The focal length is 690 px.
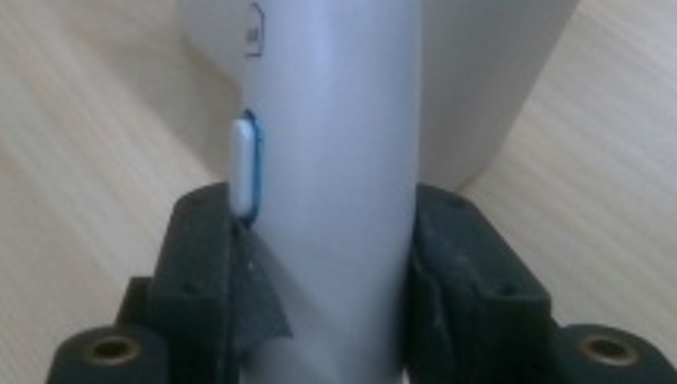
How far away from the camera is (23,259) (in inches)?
9.19

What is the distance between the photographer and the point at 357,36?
8.4 centimetres

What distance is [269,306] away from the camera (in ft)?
0.28

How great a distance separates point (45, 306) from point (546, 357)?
7.75 inches

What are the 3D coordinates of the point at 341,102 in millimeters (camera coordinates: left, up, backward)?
(0, 11, -85)

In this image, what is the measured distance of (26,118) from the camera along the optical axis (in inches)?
10.42

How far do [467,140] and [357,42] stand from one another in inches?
5.93

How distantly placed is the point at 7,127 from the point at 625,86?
0.26 m

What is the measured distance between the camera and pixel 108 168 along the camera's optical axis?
25.6 centimetres

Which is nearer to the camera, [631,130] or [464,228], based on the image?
[464,228]

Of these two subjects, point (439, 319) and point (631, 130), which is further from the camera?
point (631, 130)

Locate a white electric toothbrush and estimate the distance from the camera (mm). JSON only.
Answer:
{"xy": [338, 17], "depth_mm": 84}

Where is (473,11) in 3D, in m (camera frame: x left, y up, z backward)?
(-0.031, 0.043, -0.166)

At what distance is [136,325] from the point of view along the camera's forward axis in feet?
0.23

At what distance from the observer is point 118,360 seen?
6.5 cm

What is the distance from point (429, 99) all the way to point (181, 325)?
0.465 feet

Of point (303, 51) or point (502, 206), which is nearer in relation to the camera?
point (303, 51)

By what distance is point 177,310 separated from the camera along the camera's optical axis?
0.230 feet
